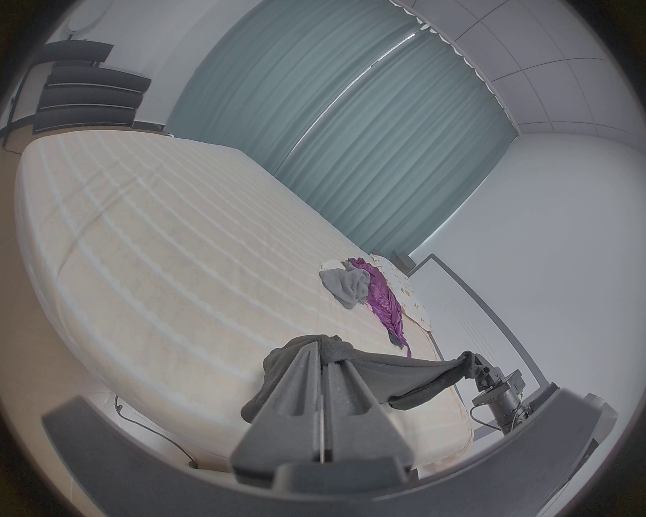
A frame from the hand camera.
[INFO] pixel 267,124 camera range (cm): 139
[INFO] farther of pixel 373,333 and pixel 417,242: pixel 417,242
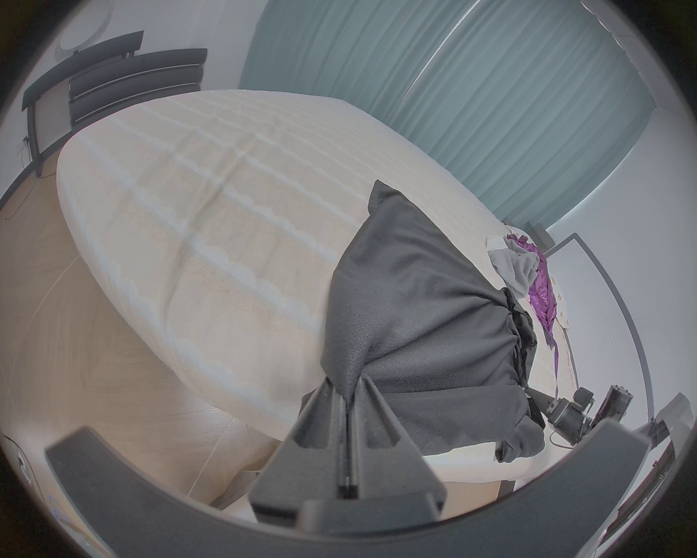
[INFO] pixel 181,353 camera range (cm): 11
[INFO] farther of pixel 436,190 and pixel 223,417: pixel 436,190
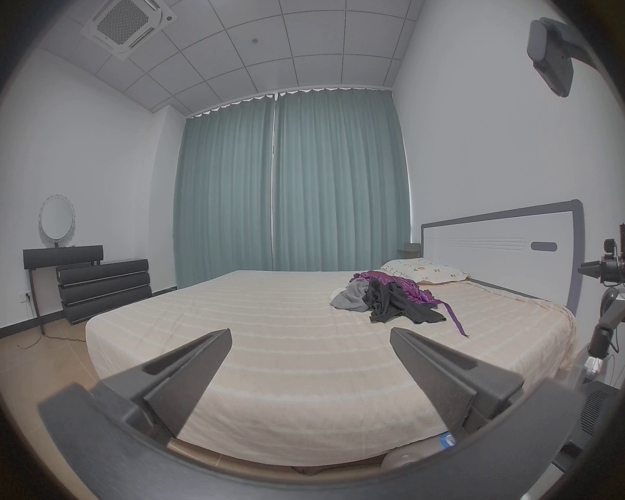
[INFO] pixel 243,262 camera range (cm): 206
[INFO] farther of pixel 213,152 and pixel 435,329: pixel 213,152
